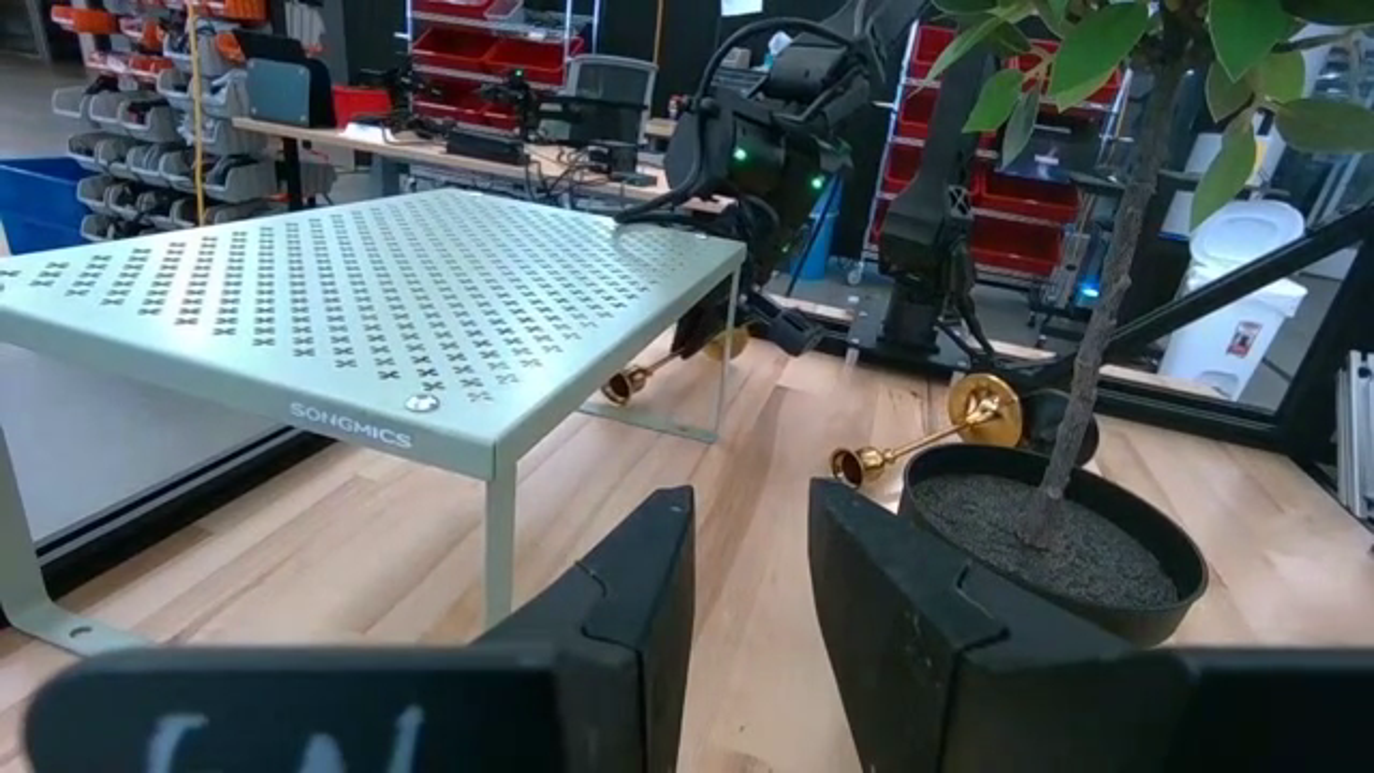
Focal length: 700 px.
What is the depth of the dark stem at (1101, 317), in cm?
26.0
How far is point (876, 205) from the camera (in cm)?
420.2
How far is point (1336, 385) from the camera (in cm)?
60.6
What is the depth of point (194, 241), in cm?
31.0
